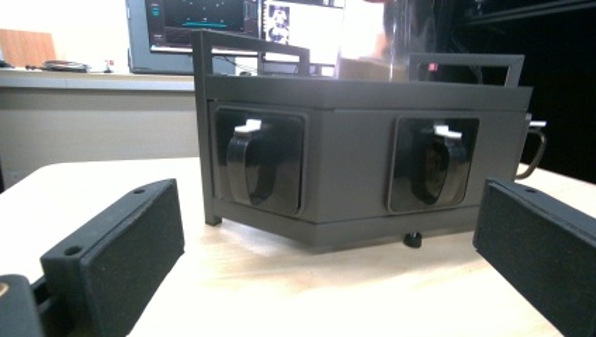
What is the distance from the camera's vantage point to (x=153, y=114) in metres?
1.458

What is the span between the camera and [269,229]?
0.280 metres

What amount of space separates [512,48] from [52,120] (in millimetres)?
1990

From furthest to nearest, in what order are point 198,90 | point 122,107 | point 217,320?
1. point 122,107
2. point 198,90
3. point 217,320

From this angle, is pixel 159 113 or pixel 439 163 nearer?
pixel 439 163

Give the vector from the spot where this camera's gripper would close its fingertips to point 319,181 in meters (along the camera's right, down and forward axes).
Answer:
(0.008, 0.003, 0.131)

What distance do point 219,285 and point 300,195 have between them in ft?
0.303

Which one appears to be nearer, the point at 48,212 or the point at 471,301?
the point at 471,301

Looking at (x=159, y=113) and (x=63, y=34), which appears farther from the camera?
(x=63, y=34)

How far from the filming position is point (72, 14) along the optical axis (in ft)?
8.505

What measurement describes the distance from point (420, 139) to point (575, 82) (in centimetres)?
126.1

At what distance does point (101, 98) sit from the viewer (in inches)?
53.05

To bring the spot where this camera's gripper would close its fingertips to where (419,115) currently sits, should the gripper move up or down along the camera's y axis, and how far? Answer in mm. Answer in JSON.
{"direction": "up", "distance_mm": 53}

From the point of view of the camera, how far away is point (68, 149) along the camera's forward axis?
1.354m

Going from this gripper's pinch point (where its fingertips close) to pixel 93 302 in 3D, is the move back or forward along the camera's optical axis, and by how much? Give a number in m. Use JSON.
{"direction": "back", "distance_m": 0.057}

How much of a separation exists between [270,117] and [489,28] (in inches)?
61.41

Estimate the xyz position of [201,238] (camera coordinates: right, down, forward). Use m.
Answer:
(-0.091, 0.065, 0.289)

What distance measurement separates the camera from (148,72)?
1.559m

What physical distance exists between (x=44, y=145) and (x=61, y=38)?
2010mm

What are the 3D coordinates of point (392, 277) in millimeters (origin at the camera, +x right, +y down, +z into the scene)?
(75, 86, 242)

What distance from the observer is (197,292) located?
0.215 meters

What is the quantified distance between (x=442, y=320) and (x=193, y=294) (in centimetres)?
16.9

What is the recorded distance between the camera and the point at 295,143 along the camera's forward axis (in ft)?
0.814

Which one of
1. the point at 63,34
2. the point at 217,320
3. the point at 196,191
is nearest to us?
the point at 217,320

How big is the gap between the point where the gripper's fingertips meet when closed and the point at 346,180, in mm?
143

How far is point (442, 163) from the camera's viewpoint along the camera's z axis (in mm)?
253

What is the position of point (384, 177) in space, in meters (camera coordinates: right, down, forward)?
(0.075, 0.007, 0.265)
